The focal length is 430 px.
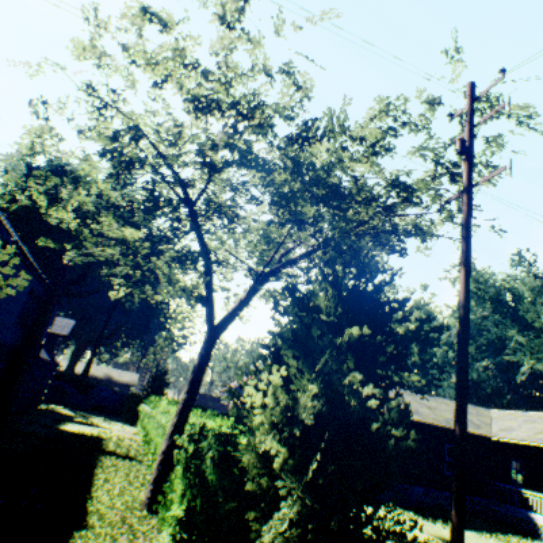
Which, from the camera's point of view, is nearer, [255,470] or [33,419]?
[255,470]

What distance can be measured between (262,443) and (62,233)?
6043 centimetres

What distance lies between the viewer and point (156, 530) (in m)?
12.7

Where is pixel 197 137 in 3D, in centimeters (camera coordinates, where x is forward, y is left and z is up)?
(974, 166, 309)

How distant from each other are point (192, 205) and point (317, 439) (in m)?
9.74

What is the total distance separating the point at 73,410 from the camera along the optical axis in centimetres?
4050

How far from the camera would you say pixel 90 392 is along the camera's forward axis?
53327mm

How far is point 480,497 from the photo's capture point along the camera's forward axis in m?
27.1

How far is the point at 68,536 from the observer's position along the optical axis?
11.6 metres

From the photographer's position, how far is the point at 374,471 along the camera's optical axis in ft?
18.1

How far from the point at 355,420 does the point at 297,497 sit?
1120 mm

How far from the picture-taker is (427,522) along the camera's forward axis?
20298 mm

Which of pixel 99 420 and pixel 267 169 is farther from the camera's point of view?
pixel 99 420

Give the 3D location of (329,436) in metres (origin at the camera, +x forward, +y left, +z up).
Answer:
(6.48, -0.87, -2.28)

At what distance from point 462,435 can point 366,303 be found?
2.77 metres

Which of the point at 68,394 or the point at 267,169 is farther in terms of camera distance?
the point at 68,394

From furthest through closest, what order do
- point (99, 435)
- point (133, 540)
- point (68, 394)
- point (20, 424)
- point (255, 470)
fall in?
point (68, 394) > point (99, 435) > point (20, 424) > point (133, 540) > point (255, 470)

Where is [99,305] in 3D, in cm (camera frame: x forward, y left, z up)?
(7261, 2653, -466)

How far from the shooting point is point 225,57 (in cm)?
892

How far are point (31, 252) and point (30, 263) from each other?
163 ft

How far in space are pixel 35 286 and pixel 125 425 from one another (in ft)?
63.3

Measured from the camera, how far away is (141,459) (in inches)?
859

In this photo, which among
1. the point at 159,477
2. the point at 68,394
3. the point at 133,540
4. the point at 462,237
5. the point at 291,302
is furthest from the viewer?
the point at 68,394
